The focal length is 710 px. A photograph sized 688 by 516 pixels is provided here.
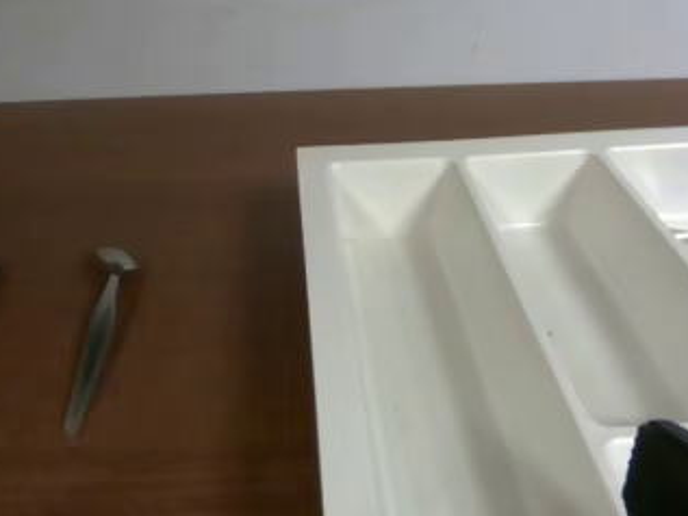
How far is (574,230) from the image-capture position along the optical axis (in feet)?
1.388

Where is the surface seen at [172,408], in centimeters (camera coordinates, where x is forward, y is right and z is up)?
(32.3, -7.9, -6.9)

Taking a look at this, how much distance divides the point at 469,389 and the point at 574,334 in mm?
66

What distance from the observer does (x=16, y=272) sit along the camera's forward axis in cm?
40.4

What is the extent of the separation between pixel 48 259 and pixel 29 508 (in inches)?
6.92

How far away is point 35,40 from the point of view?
1.900ft

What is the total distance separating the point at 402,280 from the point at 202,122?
25.2 cm

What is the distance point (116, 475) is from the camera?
29.3 cm

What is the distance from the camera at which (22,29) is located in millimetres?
574

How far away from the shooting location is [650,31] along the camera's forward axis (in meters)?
0.602

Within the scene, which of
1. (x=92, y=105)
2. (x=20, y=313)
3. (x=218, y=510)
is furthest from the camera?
(x=92, y=105)

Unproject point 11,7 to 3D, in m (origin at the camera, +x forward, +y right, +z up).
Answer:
(0.564, -0.280, 0.211)

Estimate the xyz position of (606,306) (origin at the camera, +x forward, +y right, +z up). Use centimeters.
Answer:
(37.8, 13.6, -2.5)

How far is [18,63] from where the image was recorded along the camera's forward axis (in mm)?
589

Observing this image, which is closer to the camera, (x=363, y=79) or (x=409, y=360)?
(x=409, y=360)

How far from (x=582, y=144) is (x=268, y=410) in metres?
0.240

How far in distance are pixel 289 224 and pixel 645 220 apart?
0.202 m

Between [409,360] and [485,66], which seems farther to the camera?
[485,66]

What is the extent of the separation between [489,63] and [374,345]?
1.143ft

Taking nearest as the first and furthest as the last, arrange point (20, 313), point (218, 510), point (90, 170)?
point (218, 510) → point (20, 313) → point (90, 170)

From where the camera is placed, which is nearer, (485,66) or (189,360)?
(189,360)

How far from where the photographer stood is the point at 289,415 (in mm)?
321

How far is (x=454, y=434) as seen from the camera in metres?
0.316
